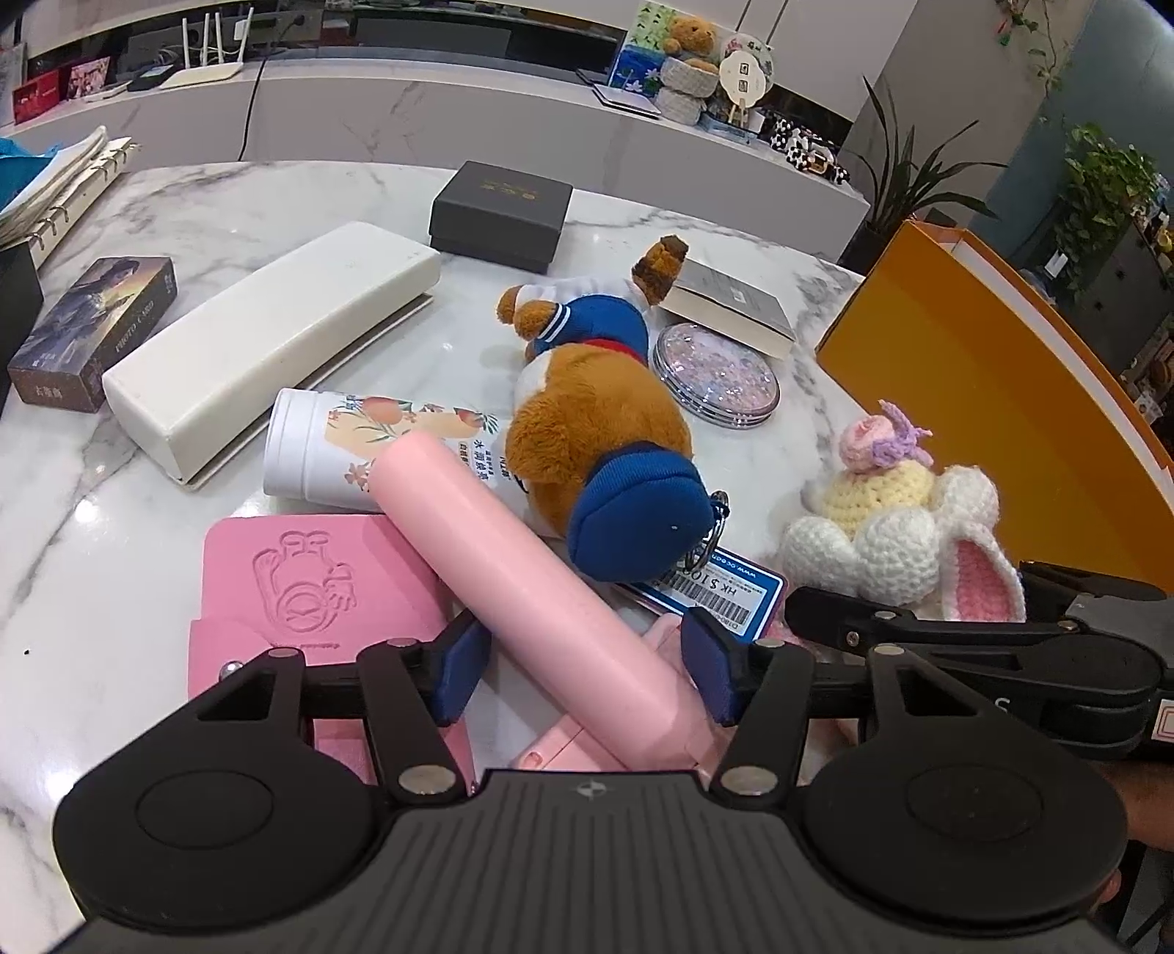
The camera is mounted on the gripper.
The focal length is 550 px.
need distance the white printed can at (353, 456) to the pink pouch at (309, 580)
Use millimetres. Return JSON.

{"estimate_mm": 43}

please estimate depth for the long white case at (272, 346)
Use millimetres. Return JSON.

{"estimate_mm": 171}

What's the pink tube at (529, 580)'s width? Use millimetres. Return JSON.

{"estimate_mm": 25}

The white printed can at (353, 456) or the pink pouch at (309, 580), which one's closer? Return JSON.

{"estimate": "pink pouch"}

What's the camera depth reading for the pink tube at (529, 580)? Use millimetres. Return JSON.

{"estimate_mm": 129}

